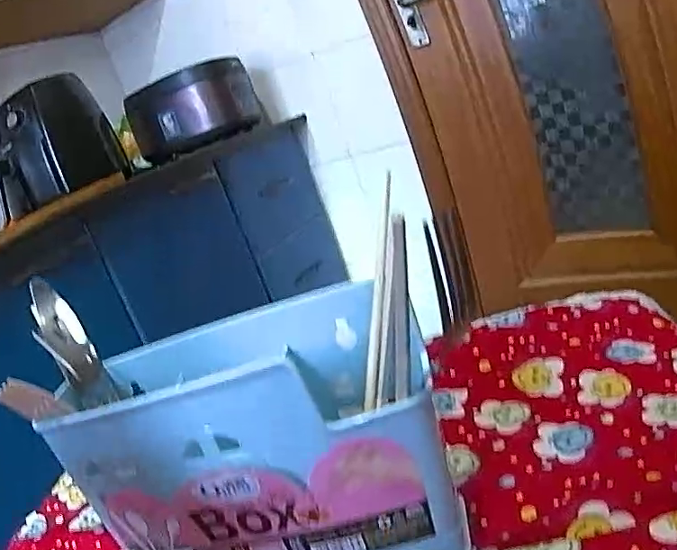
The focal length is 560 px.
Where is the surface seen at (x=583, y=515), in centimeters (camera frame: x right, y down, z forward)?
(13.0, 11.6, 24.6)

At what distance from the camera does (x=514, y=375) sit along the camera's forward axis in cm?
38.9

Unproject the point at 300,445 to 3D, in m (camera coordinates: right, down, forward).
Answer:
(-0.016, 0.071, 0.223)

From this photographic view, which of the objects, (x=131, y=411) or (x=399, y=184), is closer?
(x=131, y=411)

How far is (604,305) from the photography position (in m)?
0.432

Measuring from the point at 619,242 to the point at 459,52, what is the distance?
60.1 centimetres

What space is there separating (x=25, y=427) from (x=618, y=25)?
140.9cm

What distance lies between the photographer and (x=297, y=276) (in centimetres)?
136.1

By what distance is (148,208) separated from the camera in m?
0.951

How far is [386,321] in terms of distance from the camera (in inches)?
9.87

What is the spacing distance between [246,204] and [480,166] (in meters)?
0.582

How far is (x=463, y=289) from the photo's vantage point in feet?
4.914

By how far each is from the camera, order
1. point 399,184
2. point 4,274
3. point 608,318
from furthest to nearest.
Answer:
point 399,184 → point 4,274 → point 608,318

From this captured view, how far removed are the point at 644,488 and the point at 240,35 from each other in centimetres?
147.9

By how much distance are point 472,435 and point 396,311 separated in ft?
0.486

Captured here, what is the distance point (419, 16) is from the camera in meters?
1.249

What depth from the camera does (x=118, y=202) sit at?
0.886m

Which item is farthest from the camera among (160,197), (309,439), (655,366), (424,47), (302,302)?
(424,47)

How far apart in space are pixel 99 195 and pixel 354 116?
0.776 metres

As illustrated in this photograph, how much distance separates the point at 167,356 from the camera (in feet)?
0.933

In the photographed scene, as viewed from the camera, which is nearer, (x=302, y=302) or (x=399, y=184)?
(x=302, y=302)

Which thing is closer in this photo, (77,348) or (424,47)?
(77,348)

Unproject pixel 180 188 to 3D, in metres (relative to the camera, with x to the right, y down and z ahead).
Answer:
(-0.296, -0.176, 1.032)
